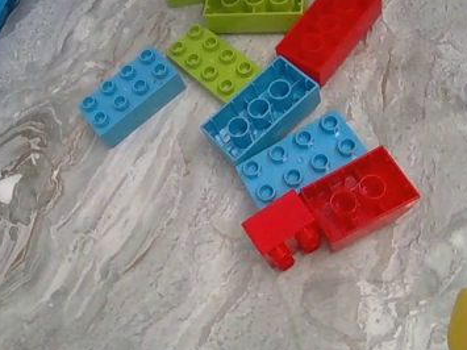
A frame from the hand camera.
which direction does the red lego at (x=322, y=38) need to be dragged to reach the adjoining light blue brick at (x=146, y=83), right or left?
Left.
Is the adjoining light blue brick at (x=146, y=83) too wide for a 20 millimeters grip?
Yes.
